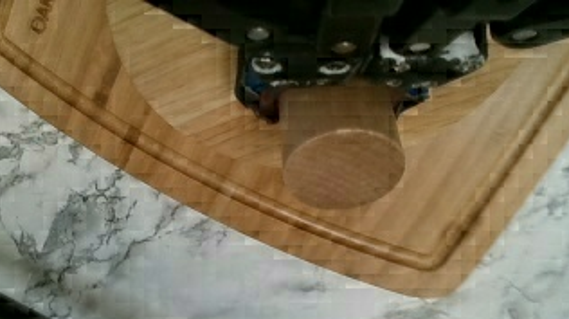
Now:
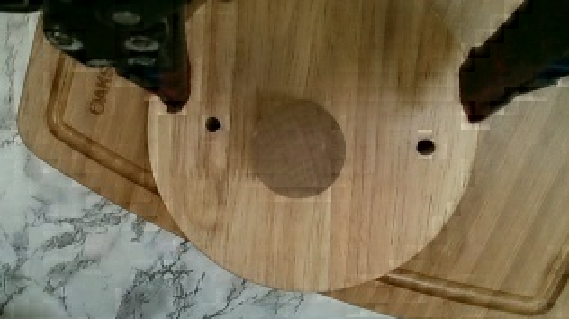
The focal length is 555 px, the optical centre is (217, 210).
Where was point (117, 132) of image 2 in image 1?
[59, 54]
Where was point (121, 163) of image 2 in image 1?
[60, 84]
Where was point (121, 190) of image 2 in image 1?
[58, 112]
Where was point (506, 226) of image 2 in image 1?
[413, 189]
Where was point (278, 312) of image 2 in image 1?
[202, 244]
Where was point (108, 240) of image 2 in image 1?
[45, 159]
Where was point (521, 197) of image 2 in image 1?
[430, 164]
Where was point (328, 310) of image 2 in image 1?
[247, 247]
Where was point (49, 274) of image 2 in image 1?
out of view
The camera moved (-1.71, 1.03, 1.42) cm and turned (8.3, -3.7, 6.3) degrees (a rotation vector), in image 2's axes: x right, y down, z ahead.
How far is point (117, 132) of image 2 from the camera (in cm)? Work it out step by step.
In image 1: (59, 54)
Lens distortion: small
Without the rotation = (59, 54) rotated by (-8.3, 3.7, -6.3) degrees = (90, 155)
Parallax in x = 90 - 117 = -27 px
Pixels from centre = 90 - 217 = -127 px
Depth = (focal length · move right - pixels from centre · move ahead) / parallax = (555 · (-1.71) - (-127) · 1.42) / (-27) = (-949.05 - (-180.34)) / (-27) = -768.71 / (-27) = 28.5 cm
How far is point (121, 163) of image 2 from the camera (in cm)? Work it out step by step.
In image 1: (60, 84)
Lens distortion: small
Without the rotation = (60, 84) rotated by (-8.3, 3.7, -6.3) degrees = (93, 183)
Parallax in x = 93 - 121 = -28 px
Pixels from centre = 93 - 217 = -124 px
Depth = (focal length · move right - pixels from centre · move ahead) / parallax = (555 · (-1.71) - (-124) · 1.42) / (-28) = (-949.05 - (-176.08)) / (-28) = -772.97 / (-28) = 27.6 cm
